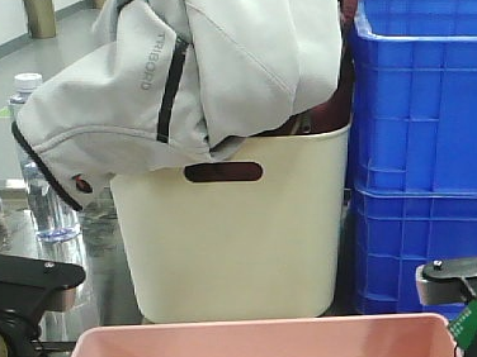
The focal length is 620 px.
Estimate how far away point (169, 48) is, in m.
0.48
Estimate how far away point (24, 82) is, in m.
0.81
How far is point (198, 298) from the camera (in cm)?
68.2
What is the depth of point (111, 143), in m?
0.52
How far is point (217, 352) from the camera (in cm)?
56.1
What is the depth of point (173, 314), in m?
0.69
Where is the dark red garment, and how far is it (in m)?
(334, 117), 0.638 m
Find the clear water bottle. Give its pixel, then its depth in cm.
(56, 225), 89.4 cm
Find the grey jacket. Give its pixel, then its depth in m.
(207, 36), 0.481 m
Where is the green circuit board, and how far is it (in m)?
(470, 320), 0.378 m
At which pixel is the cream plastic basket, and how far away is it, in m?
(250, 232), 0.650 m
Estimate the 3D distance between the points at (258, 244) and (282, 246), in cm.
2.5
